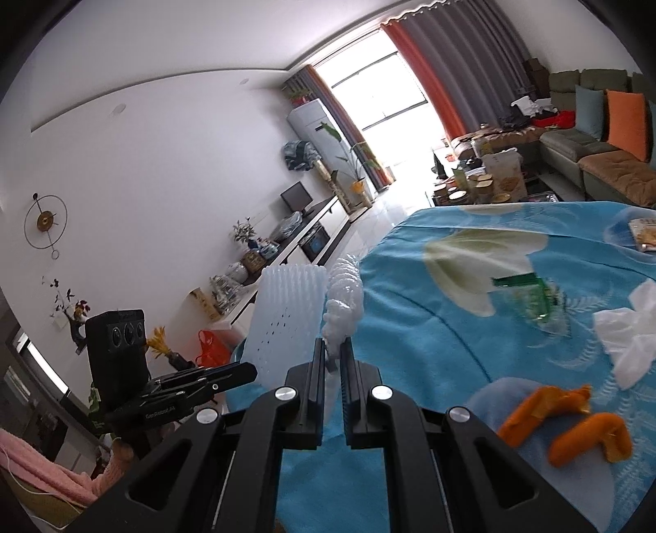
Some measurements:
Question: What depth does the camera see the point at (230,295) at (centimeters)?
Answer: About 169.8 centimetres.

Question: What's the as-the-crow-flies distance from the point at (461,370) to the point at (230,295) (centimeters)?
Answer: About 173.9 centimetres.

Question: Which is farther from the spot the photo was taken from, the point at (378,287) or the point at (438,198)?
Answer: The point at (438,198).

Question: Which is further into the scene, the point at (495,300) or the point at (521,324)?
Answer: The point at (495,300).

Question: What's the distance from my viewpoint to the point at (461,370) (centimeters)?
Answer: About 15.5 centimetres.

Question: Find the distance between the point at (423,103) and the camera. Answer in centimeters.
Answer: About 260.1 centimetres.

